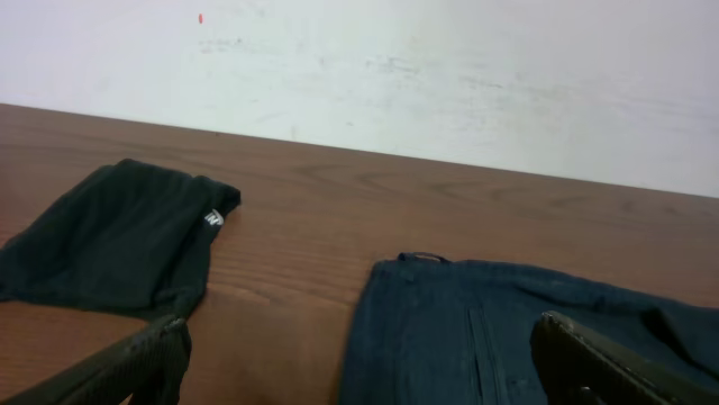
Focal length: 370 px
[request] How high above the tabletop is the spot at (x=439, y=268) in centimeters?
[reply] 1.7 centimeters
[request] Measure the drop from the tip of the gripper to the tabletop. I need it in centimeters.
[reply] 16.7 centimeters
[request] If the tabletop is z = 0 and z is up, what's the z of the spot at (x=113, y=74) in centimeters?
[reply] 6.7 centimeters
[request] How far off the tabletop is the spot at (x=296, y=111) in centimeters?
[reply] 5.3 centimeters
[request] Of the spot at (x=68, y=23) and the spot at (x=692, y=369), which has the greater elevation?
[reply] the spot at (x=68, y=23)
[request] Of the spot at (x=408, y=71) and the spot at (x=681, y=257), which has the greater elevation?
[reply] the spot at (x=408, y=71)
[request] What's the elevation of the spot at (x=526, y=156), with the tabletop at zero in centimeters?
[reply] 3.4 centimeters
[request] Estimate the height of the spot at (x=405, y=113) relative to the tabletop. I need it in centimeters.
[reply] 7.4 centimeters
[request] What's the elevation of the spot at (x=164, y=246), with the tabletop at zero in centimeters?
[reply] 2.3 centimeters
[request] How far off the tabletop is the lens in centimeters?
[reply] 24.5 centimeters
